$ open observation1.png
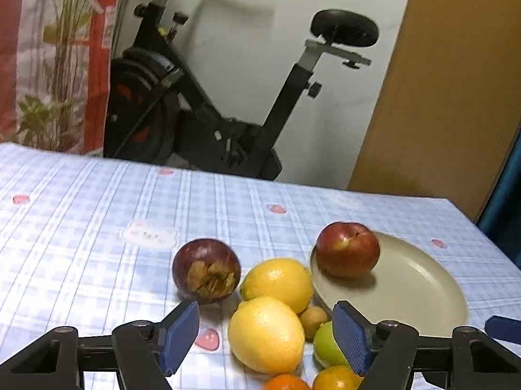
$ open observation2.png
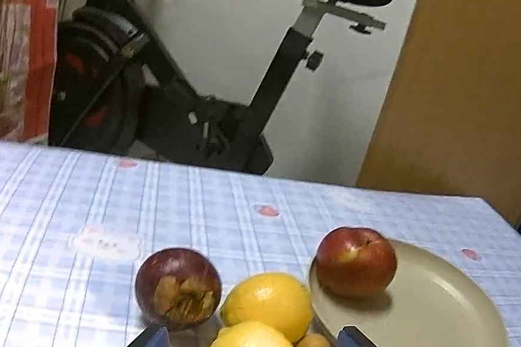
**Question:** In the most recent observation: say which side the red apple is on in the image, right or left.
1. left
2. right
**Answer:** 2

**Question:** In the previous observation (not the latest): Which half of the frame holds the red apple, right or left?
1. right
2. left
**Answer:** 1

